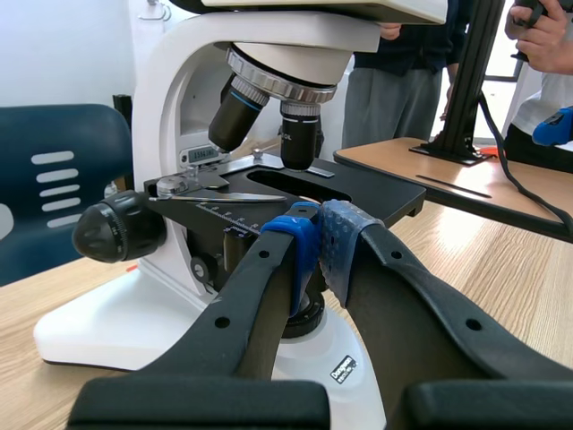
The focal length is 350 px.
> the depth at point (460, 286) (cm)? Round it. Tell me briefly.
Roughly 45 cm from the viewpoint.
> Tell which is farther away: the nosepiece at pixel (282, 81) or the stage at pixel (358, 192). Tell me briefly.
The more distant is the stage.
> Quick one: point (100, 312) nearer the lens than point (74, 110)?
yes
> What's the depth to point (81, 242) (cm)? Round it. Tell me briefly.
It's 25 cm away.
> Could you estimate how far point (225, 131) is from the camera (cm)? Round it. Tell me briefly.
The camera is 20 cm from point (225, 131).
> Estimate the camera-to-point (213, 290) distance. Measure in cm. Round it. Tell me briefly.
It's 27 cm away.
